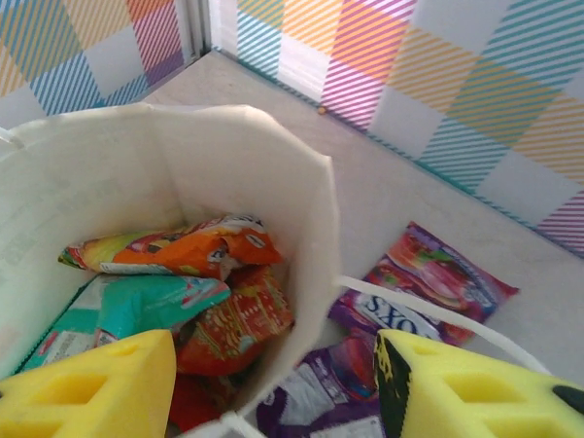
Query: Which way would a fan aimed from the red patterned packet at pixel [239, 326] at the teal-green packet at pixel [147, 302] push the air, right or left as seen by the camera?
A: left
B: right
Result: A
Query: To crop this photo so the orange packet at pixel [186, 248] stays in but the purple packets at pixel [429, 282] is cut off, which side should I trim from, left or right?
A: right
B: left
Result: A
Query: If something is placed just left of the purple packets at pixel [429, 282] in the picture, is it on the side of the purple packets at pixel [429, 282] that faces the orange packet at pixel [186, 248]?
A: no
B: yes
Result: B
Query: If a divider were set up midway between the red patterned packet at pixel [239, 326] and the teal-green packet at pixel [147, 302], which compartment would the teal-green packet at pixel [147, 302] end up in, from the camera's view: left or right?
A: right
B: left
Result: B
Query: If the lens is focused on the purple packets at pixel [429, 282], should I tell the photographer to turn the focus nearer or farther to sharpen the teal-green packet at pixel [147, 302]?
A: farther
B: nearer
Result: B
